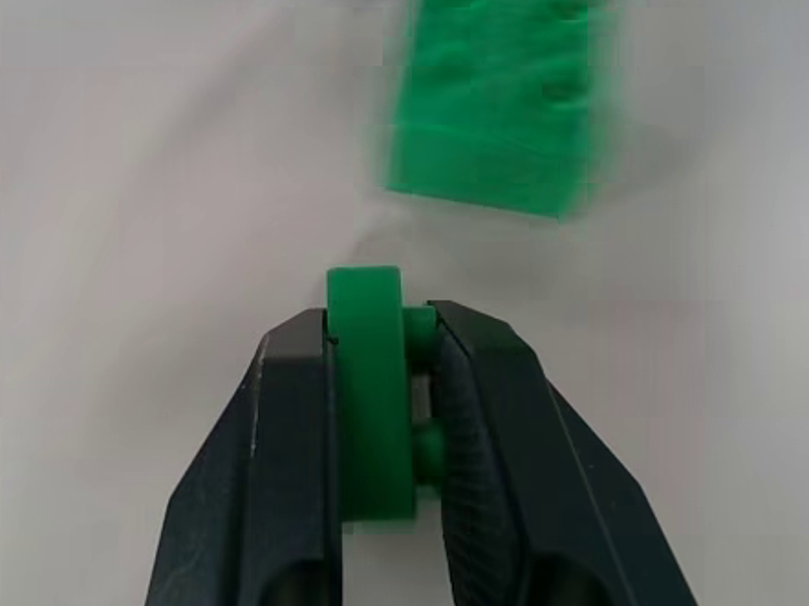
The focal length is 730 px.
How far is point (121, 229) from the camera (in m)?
0.129
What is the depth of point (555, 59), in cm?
11.2
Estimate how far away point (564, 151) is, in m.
0.106
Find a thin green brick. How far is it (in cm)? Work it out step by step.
Location: (370, 390)
Endpoints: (379, 266), (390, 520)
Size in pixels = sqrt((390 - 379)^2 + (520 - 266)^2) = 254 px
True size ≈ 3.1 cm
Distance = focal length * true size / size in pixels = 730 * 3.1 / 254 = 8.9 cm
